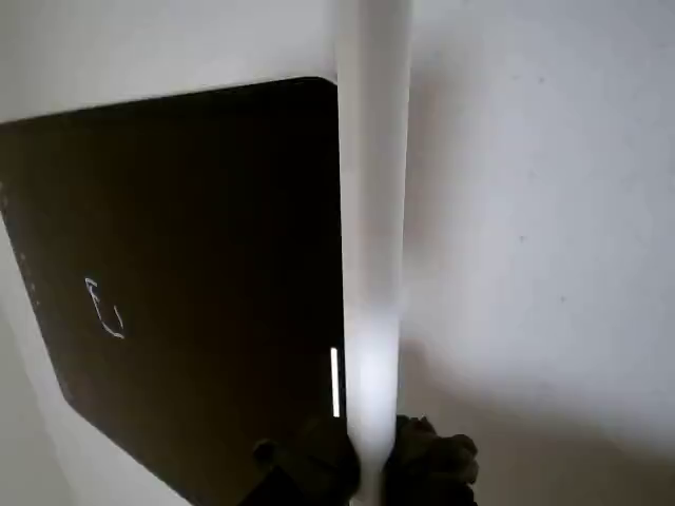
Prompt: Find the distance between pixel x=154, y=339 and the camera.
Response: Estimated at 0.182 meters.

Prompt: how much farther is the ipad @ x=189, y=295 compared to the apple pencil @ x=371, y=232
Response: That's about 0.086 meters.

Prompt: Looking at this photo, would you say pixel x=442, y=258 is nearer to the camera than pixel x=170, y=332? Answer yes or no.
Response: yes

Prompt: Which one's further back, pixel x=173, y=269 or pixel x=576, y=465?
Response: Pixel x=173, y=269, it's more distant.

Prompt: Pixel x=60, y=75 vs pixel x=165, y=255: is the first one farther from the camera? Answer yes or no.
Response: yes

